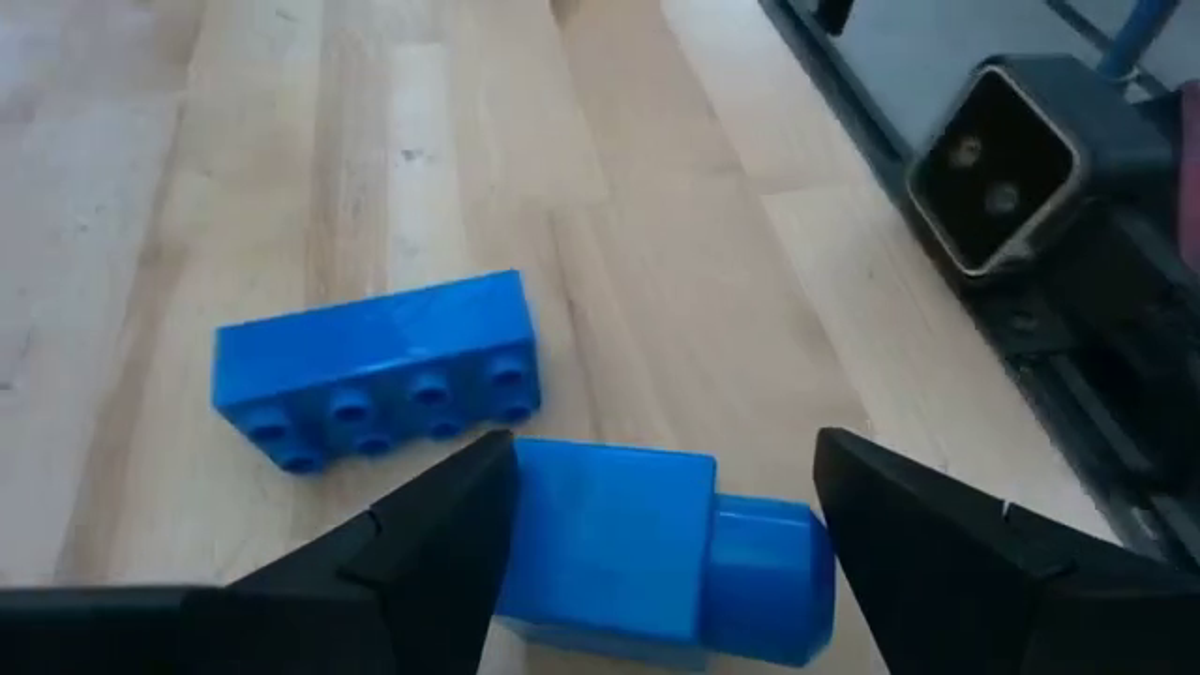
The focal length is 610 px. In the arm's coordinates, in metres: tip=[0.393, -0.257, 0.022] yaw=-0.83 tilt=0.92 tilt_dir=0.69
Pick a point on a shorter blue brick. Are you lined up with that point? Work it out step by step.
Shorter blue brick: at (629, 550)
Spot straight below the gripper: (661, 449)
Offset right in the picture ≈ -0.006 m
Offset up in the picture ≈ -0.019 m
Picture right, in the arm's axes = (cos(yaw), sin(yaw)) = (cos(-0.83), sin(-0.83)) = (0.675, -0.738)
Picture up, in the arm's axes = (-sin(yaw), cos(yaw)) = (0.738, 0.675)
Move = offset right * picture right + offset up * picture up = -0.006 * (0.675, -0.738) + (-0.019) * (0.738, 0.675) = (-0.018, -0.008) m
Goal = tip + move = (0.393, -0.257) + (-0.018, -0.008) = (0.375, -0.265) m
Distance to move = sqrt((-0.018)^2 + (-0.008)^2) = 0.01970 m
Lined up (within 0.02 m)? 0.01970 < 0.02, so yes
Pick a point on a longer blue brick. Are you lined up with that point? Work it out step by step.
Longer blue brick: at (377, 366)
Spot straight below the gripper: (661, 449)
Offset right in the picture ≈ -0.054 m
Offset up in the picture ≈ 0.017 m
Picture right, in the arm's axes = (cos(yaw), sin(yaw)) = (cos(-0.83), sin(-0.83)) = (0.675, -0.738)
Picture up, in the arm's axes = (-sin(yaw), cos(yaw)) = (0.738, 0.675)
Move = offset right * picture right + offset up * picture up = -0.054 * (0.675, -0.738) + 0.017 * (0.738, 0.675) = (-0.024, 0.051) m
Goal = tip + move = (0.393, -0.257) + (-0.024, 0.051) = (0.369, -0.206) m
Distance to move = sqrt((-0.024)^2 + 0.051^2) = 0.056 m
Lined up (within 0.02 m)? 0.056 >= 0.02, so no
